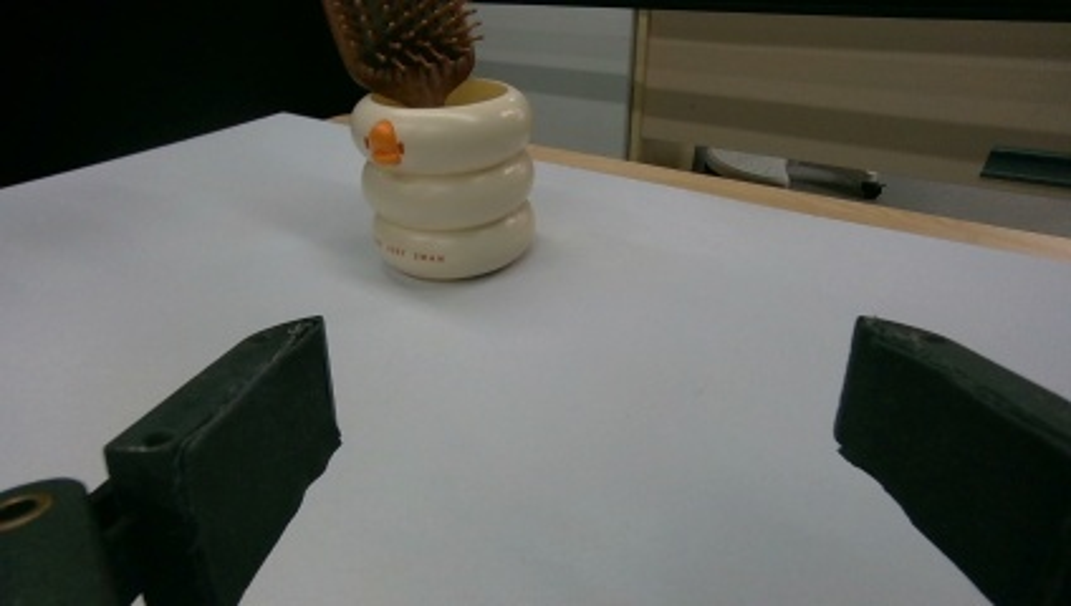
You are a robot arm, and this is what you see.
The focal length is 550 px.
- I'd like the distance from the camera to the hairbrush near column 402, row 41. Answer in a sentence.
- The hairbrush near column 402, row 41 appears at a camera distance of 29.8cm.
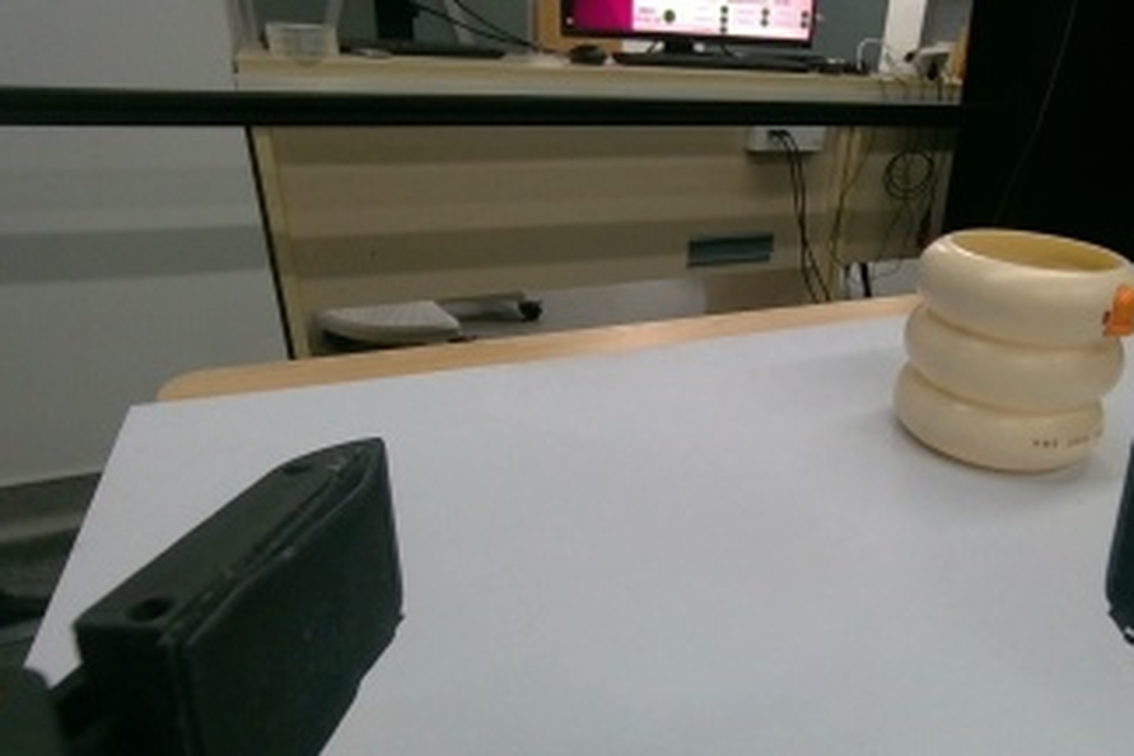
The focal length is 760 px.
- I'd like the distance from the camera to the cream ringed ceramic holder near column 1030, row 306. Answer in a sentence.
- The cream ringed ceramic holder near column 1030, row 306 appears at a camera distance of 32.6cm.
